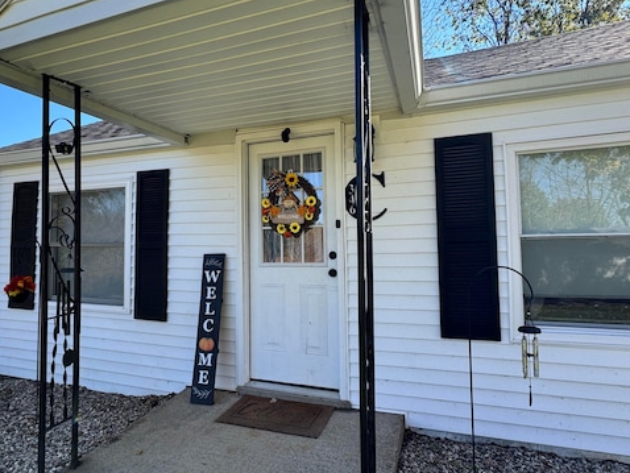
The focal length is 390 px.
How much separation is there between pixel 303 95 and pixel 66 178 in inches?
121

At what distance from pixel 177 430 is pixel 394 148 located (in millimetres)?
2606

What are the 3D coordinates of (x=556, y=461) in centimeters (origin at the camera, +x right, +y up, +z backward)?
(152, -143, -266)

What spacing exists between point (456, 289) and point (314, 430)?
4.58ft

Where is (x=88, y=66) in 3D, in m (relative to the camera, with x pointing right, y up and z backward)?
(-1.25, 0.94, -2.05)

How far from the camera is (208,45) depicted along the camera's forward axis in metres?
1.88

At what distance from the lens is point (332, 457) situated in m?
2.37

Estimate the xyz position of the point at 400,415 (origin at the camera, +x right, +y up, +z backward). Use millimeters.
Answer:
(609, -1308, -2958)

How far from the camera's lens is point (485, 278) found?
9.33ft

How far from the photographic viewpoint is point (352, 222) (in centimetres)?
315

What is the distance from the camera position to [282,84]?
2453 millimetres

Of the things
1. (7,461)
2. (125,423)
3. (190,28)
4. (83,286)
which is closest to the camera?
(190,28)

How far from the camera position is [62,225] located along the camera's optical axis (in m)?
4.22

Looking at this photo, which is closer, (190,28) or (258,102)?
(190,28)

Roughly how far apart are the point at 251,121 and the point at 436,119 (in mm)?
1457

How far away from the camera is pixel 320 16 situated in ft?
5.50

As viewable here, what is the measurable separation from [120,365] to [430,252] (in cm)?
318

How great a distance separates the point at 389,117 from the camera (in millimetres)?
3078

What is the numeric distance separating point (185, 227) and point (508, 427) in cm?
303

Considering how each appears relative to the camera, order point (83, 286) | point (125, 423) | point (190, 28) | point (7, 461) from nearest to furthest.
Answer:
point (190, 28) → point (7, 461) → point (125, 423) → point (83, 286)

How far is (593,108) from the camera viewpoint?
273 centimetres

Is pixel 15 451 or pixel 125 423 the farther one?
pixel 125 423
